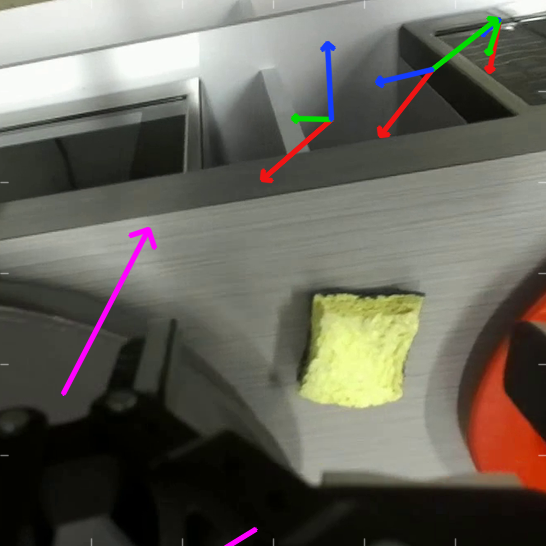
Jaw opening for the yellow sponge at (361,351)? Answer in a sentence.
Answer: For the yellow sponge at (361,351), the width is 5.1 cm.
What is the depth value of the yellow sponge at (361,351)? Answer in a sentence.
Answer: The yellow sponge at (361,351) lies at roughly 29.3 cm from the camera.
